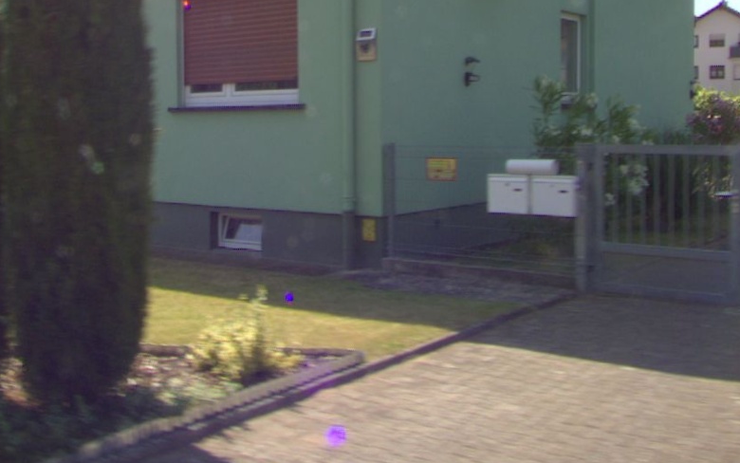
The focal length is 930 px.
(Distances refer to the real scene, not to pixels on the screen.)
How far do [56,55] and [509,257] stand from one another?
7.01m

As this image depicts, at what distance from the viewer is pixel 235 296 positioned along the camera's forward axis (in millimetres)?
7924

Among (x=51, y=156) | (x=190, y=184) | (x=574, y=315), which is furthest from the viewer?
(x=190, y=184)

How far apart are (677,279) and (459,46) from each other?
357 centimetres

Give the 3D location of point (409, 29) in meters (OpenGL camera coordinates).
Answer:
(0.38, 1.93, -9.32)

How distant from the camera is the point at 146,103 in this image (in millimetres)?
4176

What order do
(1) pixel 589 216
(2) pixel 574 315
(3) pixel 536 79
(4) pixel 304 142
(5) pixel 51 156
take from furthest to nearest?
(3) pixel 536 79, (4) pixel 304 142, (1) pixel 589 216, (2) pixel 574 315, (5) pixel 51 156

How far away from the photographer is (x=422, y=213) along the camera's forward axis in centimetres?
970

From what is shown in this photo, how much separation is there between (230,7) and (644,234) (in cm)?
581

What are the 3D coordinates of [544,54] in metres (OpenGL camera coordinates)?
(2.14, 2.15, -12.00)

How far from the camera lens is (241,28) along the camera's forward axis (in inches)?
395

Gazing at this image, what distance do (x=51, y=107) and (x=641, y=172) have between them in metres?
7.52

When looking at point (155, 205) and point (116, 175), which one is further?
point (155, 205)

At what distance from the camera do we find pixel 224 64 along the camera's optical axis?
10209mm

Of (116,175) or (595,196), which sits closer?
(116,175)

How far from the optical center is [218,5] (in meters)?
10.2

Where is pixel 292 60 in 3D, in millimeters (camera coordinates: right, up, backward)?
(-811, 1724, -9663)

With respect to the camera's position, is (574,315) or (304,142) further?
(304,142)

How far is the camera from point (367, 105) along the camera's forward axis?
29.9ft

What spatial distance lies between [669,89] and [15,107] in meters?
13.9

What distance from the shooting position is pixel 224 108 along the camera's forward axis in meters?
10.1

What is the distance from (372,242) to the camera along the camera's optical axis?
9.14 meters

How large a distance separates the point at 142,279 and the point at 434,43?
6.08m
